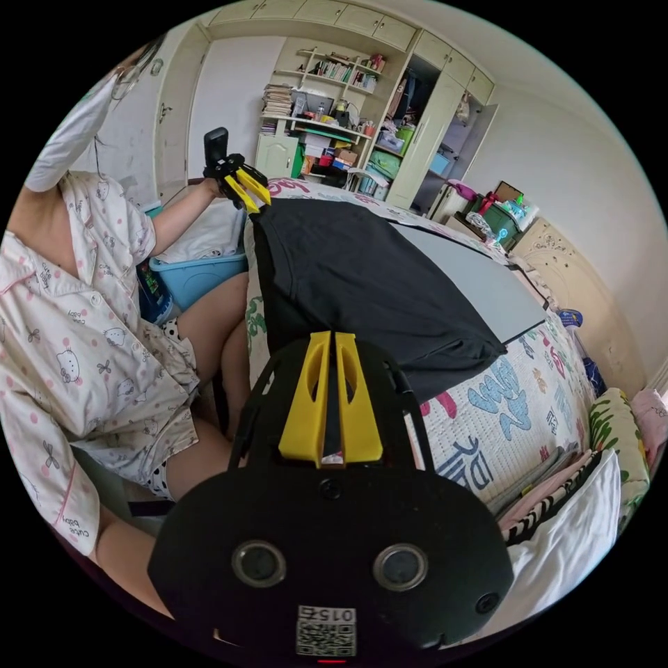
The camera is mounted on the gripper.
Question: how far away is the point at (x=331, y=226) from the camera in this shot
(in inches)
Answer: From where the picture was taken, the point at (x=331, y=226) is about 17.4 inches away.

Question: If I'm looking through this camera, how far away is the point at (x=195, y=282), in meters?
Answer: From the lens, the point at (x=195, y=282) is about 0.762 meters away.

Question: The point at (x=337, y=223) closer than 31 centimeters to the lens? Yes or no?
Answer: No

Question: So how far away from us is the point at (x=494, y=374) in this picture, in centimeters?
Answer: The camera is separated from the point at (x=494, y=374) by 34.4 centimeters.

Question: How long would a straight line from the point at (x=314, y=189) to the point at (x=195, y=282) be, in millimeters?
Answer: The vector from the point at (x=314, y=189) to the point at (x=195, y=282) has a length of 684 millimeters.

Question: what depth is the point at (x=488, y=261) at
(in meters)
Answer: The z-distance from the camera to the point at (x=488, y=261) is 0.988 meters.

